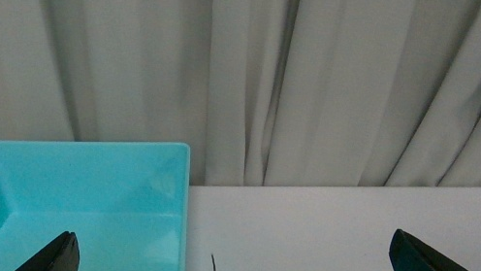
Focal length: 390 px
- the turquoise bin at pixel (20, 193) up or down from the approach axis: down
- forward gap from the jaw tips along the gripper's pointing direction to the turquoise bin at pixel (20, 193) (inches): 12
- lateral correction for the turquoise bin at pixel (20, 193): left
